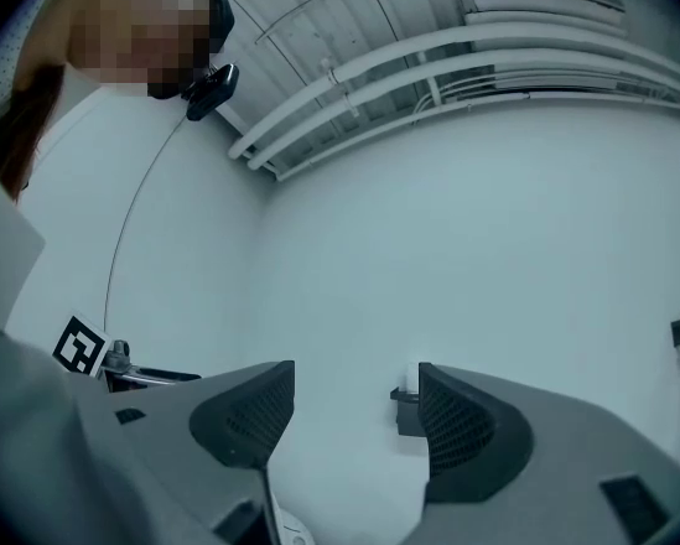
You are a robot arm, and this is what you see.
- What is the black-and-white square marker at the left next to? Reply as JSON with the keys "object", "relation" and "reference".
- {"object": "black-and-white square marker", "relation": "next to", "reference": "metal clamp or bracket"}
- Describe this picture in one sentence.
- A wide-angle view past two grey gripper jaws shows a plain pale wall, white pipes along the ceiling, and part of a person with a blurred face at the upper left.
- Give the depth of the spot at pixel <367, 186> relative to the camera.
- 94.3 centimetres
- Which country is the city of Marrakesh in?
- Marrakesh is in Morocco.
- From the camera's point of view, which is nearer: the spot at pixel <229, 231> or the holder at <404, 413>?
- the holder at <404, 413>
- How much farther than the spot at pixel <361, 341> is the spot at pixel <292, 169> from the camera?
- 61.5 centimetres
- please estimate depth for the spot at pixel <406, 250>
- 70.0 centimetres
